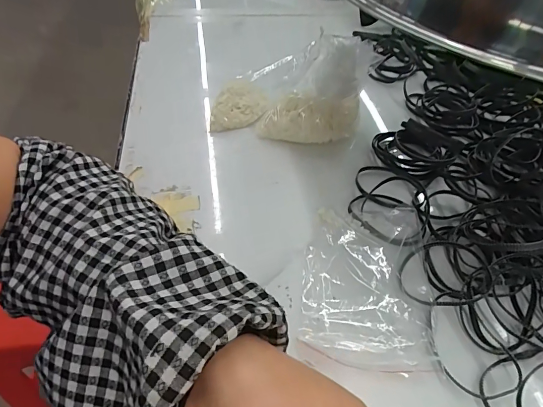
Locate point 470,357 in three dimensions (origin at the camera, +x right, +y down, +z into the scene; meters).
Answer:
(0.134, 0.104, 0.245)

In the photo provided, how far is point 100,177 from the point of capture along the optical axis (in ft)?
0.89

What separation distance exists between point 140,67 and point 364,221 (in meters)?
0.35

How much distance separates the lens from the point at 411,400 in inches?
8.76

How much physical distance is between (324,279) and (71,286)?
0.521ft

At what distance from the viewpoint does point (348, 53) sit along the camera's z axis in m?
0.34

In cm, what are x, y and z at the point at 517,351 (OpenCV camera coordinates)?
(16.8, 10.1, 24.9)

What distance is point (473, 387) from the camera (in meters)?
0.23

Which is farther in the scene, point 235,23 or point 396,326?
point 235,23

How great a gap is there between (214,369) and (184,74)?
1.341 ft

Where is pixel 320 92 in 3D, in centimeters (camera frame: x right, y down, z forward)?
(4.7, -10.5, 34.6)

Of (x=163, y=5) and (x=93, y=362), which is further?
(x=163, y=5)

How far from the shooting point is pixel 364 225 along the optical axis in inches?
12.30

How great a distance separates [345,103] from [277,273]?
0.18 meters

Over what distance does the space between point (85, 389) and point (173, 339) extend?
0.07m

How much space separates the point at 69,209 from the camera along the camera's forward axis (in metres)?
0.23

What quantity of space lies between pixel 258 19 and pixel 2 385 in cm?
71.3

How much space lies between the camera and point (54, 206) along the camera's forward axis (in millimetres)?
233

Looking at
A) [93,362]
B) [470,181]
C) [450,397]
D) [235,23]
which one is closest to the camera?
[93,362]

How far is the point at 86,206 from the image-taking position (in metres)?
0.24

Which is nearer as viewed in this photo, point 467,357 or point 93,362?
point 93,362

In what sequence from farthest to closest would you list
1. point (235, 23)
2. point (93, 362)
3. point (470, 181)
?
point (235, 23) → point (470, 181) → point (93, 362)

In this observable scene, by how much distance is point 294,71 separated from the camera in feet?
1.17
